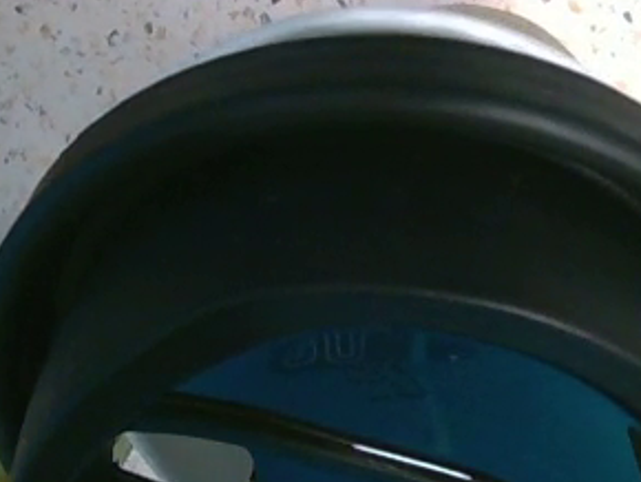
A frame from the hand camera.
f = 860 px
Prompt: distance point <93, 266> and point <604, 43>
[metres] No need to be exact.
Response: 0.15 m

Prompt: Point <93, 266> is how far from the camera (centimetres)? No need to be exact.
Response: 8 cm

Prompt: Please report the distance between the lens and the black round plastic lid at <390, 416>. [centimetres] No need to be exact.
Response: 8 cm

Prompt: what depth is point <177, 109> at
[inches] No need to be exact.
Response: 3 in

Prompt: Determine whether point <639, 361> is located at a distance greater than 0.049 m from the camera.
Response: yes

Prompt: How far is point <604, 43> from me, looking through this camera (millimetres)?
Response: 195 mm

